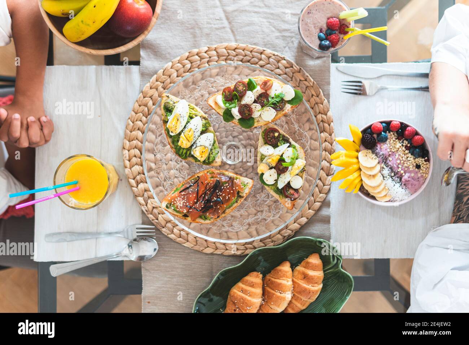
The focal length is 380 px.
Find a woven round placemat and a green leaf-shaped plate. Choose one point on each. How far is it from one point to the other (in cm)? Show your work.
Woven round placemat: at (178, 73), depth ≈ 66.2 cm
Green leaf-shaped plate: at (271, 261), depth ≈ 67.0 cm
Offset across the image ≈ 36.3 cm
Depth offset = 67.0 - 66.2 = 0.8 cm
Straight-line distance = √(offset across the image² + depth offset²) = √(36.3² + 0.8²) = 36.3 cm
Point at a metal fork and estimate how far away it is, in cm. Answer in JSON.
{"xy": [123, 234], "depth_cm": 67.9}
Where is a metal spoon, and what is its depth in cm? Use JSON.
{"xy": [129, 251], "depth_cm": 66.7}
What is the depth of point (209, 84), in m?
0.65
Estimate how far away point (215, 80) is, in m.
0.65
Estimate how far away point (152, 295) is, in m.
0.69
